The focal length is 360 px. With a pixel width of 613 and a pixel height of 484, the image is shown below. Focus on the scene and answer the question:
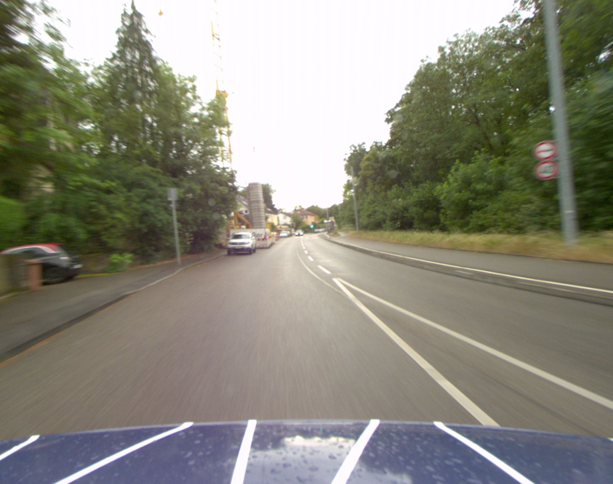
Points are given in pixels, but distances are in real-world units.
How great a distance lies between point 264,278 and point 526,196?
1422 centimetres

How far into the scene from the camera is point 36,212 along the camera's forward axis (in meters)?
12.8

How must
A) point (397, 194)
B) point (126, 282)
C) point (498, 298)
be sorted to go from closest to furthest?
point (498, 298) → point (126, 282) → point (397, 194)

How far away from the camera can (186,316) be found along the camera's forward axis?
24.1 ft

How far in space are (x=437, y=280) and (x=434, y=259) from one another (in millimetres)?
4181

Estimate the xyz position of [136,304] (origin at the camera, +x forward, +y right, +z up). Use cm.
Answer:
(859, -435, -157)

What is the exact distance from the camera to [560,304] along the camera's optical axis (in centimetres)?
809

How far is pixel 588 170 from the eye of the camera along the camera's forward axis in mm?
13442

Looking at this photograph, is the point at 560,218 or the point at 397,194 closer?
the point at 560,218

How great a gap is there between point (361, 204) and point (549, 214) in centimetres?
3913

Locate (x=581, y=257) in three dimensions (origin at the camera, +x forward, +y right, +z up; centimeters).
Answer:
(1173, 766, -43)

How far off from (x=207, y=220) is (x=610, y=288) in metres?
23.4

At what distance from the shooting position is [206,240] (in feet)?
101

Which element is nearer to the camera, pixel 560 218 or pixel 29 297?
pixel 29 297

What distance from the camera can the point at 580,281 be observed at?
30.7 feet

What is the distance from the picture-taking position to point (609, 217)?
45.0ft

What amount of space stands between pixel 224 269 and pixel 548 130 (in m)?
14.1

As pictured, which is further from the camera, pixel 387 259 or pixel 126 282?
pixel 387 259

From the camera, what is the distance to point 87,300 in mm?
8352

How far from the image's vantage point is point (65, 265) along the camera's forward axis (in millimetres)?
12116

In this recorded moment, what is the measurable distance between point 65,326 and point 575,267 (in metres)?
12.8

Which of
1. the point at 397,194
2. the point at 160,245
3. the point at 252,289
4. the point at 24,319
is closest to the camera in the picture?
the point at 24,319

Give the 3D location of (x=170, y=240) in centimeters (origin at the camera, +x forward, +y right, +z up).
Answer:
(2050, -822, 6)
